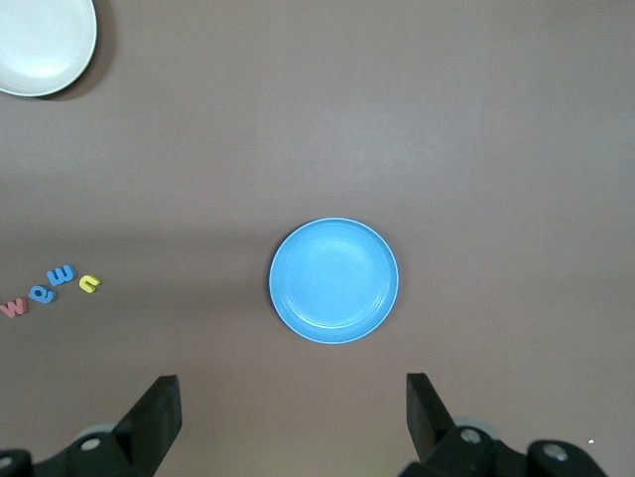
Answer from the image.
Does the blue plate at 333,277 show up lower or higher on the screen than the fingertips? higher
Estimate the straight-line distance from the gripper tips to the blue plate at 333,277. 0.439 m
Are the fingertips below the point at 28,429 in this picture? no
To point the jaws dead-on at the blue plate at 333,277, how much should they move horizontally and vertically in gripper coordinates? 0.037 m to the right and 0.050 m down
